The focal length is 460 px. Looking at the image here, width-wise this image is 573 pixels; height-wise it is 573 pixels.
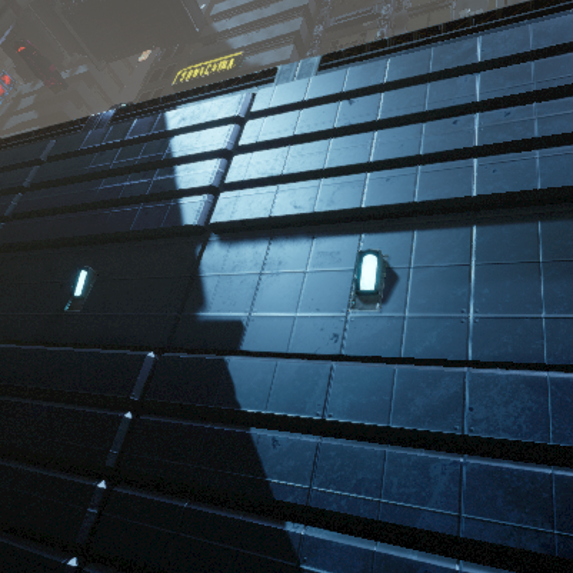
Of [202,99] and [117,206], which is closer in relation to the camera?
[117,206]

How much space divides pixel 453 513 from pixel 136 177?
27.5ft

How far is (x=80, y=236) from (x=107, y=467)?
5.05m

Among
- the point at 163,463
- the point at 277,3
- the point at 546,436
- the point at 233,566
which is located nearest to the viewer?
the point at 546,436

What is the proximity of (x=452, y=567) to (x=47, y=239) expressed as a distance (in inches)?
367

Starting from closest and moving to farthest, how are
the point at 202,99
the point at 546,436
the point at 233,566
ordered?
the point at 546,436 → the point at 233,566 → the point at 202,99

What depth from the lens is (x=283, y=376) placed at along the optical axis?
5.69 m

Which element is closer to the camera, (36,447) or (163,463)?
(163,463)

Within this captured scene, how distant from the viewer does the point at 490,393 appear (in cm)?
468

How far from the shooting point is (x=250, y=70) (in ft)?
99.9

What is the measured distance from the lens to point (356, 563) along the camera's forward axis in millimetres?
4262

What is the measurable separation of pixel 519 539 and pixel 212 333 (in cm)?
453

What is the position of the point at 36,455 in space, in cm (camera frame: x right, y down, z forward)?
(-370, 251, 656)

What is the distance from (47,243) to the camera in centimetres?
967

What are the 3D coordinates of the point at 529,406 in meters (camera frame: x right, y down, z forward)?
(2.39, 1.19, 4.48)

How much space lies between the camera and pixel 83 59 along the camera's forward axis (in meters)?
49.6

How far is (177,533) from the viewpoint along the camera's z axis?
5.07 meters

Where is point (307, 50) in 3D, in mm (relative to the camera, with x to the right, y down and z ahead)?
(1413, -15876, 31992)

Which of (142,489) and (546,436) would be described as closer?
(546,436)

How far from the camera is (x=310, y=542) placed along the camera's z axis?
14.8 ft

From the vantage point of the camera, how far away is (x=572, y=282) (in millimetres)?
5238

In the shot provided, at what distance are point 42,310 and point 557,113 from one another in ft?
29.9

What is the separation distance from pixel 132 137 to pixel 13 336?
508 cm
